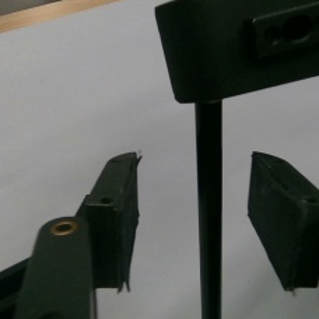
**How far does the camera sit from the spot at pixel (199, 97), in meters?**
I'd say 0.072 meters.

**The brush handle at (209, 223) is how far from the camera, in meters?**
That's 0.078 meters.

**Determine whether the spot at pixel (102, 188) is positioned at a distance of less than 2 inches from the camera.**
Nope.

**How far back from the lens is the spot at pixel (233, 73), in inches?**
Somewhere near 2.7 inches.

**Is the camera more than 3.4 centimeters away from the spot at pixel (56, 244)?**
Yep.

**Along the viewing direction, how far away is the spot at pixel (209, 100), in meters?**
I'd say 0.072 meters.

